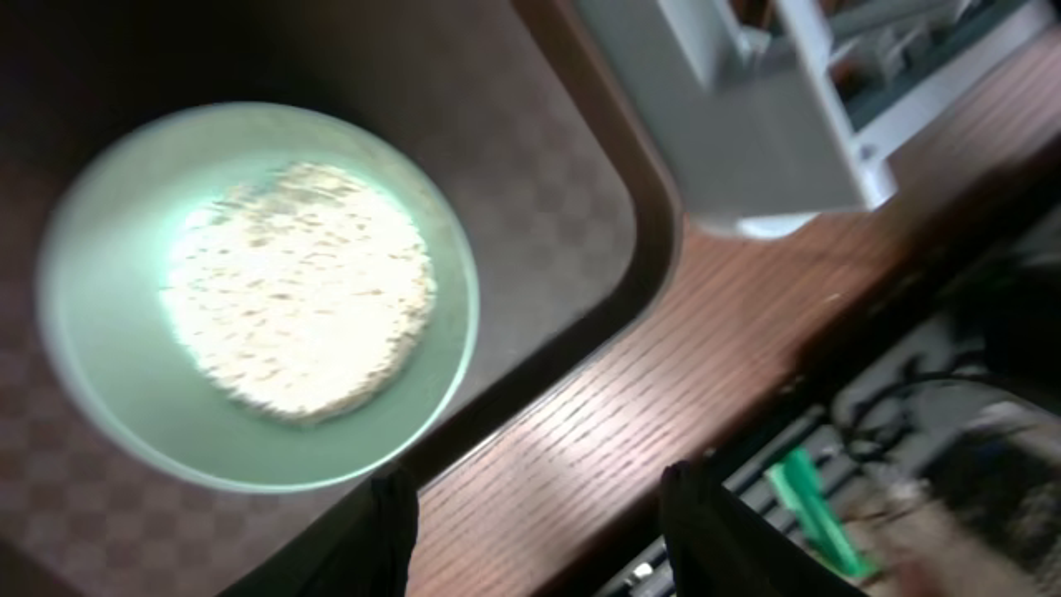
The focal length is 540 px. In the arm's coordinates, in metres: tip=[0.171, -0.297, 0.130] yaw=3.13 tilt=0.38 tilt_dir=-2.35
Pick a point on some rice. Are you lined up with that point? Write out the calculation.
Rice: at (300, 289)
Spot straight below the gripper: (452, 336)
Gap right in the picture ~ -0.053 m
Gap up in the picture ~ 0.017 m
Picture right, in the arm's axes = (cos(yaw), sin(yaw)) = (cos(3.13), sin(3.13)) = (-1.000, 0.012)
Picture up, in the arm's axes = (-sin(yaw), cos(yaw)) = (-0.012, -1.000)
Move = gap right * picture right + gap up * picture up = -0.053 * (-1.000, 0.012) + 0.017 * (-0.012, -1.000) = (0.053, -0.018) m
Goal = tip + move = (0.171, -0.297) + (0.053, -0.018) = (0.224, -0.315) m
Distance to move = sqrt(0.053**2 + (-0.018)**2) = 0.056 m
Lined up (within 0.02 m)? 0.056 >= 0.02, so no
